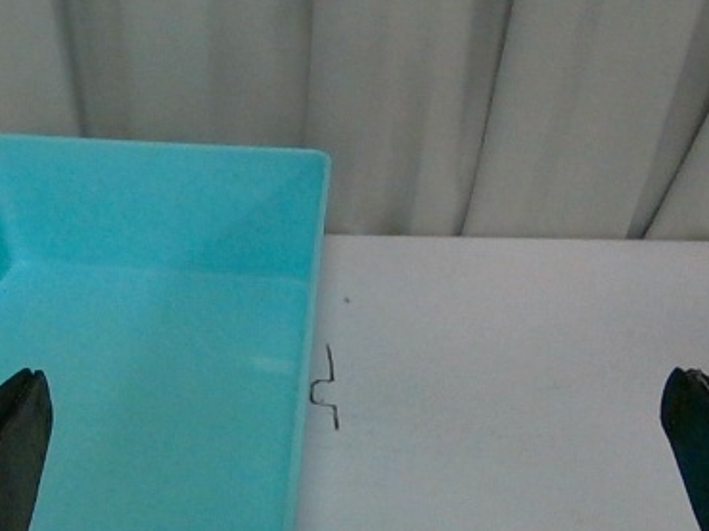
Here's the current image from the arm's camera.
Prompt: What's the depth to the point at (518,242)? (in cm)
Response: It's roughly 61.9 centimetres from the lens.

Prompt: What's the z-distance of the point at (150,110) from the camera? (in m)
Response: 0.520 metres, roughly.

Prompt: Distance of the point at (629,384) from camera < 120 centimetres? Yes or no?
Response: yes

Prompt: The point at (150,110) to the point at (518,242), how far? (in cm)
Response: They're about 30.2 centimetres apart.

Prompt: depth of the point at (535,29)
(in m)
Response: Somewhere near 0.494 metres.

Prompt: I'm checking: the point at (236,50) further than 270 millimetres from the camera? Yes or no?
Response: yes

